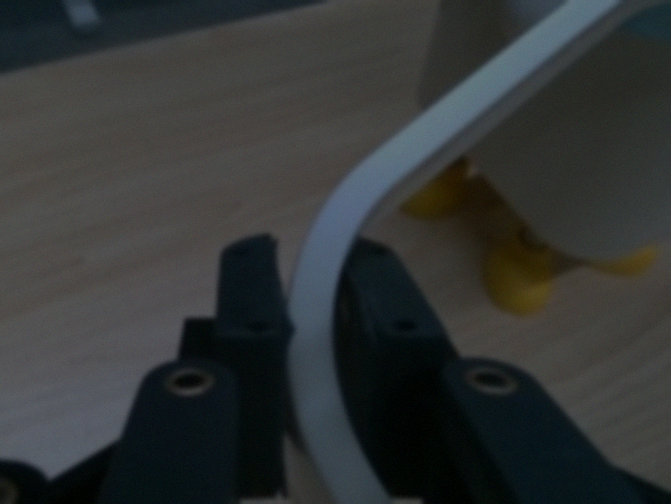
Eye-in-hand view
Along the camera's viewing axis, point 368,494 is 0.079 m out.
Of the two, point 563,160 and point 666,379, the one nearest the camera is point 563,160.
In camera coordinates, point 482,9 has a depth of 0.268 m.
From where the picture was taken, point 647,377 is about 0.340 m away.
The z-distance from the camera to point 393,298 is 0.088 m.
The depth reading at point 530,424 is 0.067 m.
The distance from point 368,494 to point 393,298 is 0.026 m.
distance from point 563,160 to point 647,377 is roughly 0.146 m
